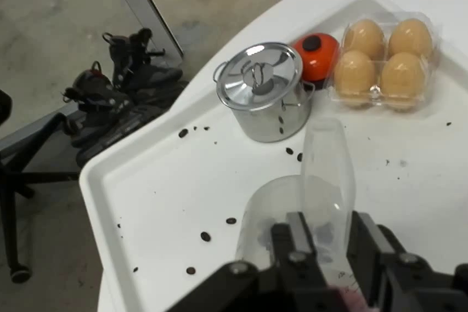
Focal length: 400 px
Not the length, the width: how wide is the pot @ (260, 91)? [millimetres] The pot @ (260, 91): about 83 mm.
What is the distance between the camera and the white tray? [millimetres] The depth is 498 mm.
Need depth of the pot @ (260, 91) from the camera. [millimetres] It's about 422 mm away.
